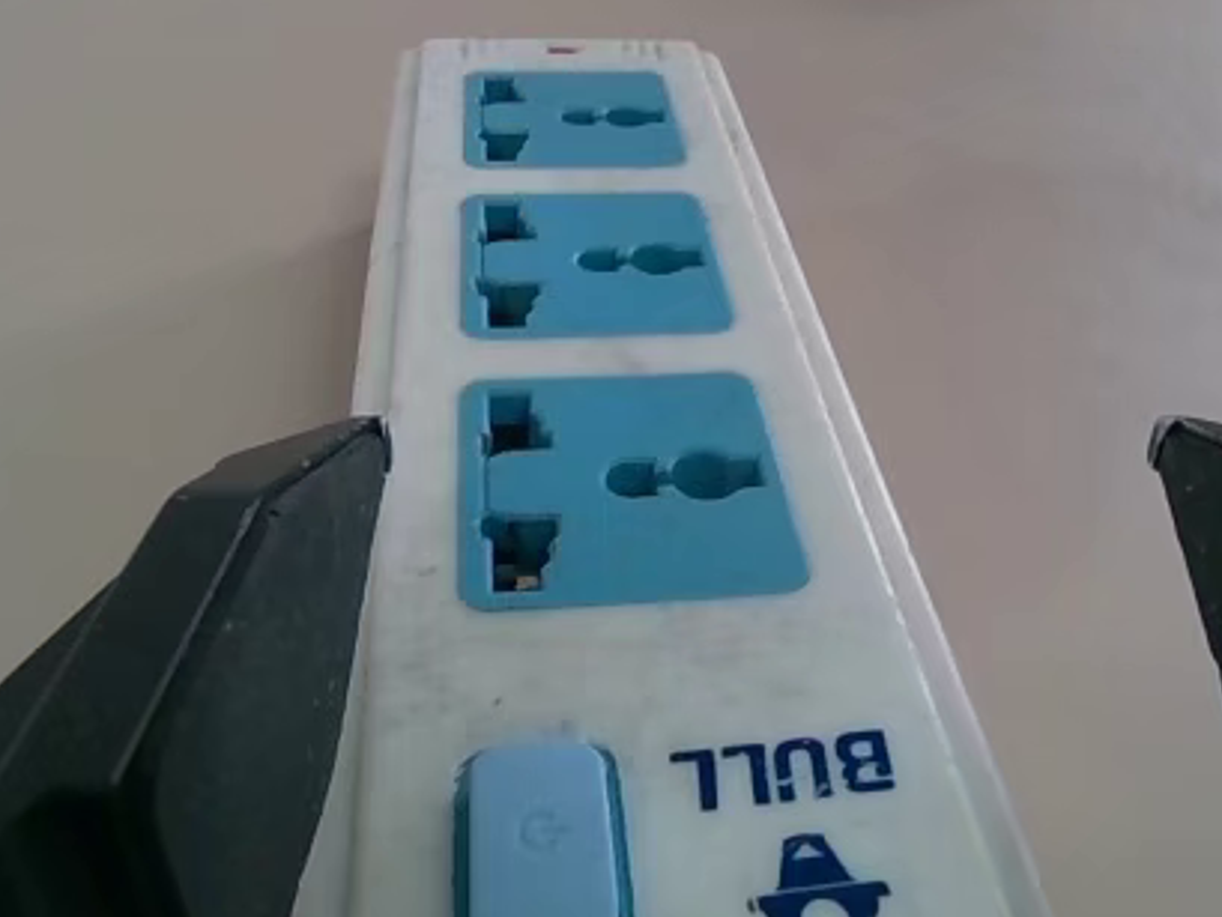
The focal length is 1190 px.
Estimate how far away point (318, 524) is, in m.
0.09
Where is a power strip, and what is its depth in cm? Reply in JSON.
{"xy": [667, 807], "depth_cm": 9.5}
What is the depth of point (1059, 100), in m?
0.28
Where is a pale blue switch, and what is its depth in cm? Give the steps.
Location: (542, 837)
Endpoints: (468, 869), (617, 859)
Size in the image = sqrt((617 - 468)^2 + (869 - 859)^2) = 149 px
Real size ≈ 1.1 cm
Depth = focal length * real size / size in the image = 1190 * 1.1 / 149 = 8.8 cm
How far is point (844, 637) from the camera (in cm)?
10.8
